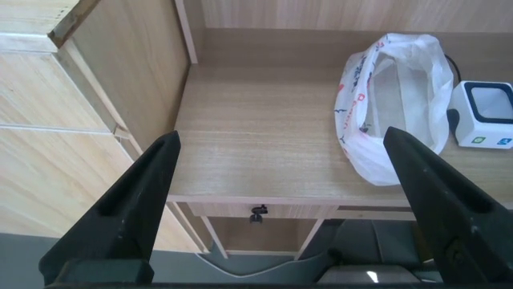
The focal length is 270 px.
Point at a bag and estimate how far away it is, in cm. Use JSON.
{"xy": [397, 91], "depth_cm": 53.8}
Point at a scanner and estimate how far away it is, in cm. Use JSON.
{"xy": [485, 112], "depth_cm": 44.3}
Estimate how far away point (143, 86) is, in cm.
40.8
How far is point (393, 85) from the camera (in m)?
0.548
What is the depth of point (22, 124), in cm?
35.7
